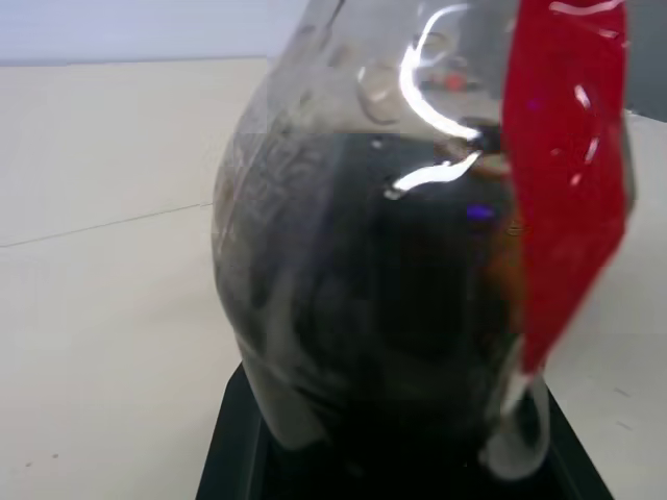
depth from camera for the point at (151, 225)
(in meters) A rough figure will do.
0.25 meters or so.
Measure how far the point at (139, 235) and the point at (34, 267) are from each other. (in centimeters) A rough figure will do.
Roughly 5 centimeters.
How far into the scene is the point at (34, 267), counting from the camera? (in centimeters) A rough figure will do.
The point at (34, 267) sits about 21 centimeters away.
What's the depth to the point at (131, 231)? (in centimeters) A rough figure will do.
It's about 25 centimeters away.
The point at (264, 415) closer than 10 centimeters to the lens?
Yes
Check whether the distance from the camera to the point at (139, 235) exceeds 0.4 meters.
No
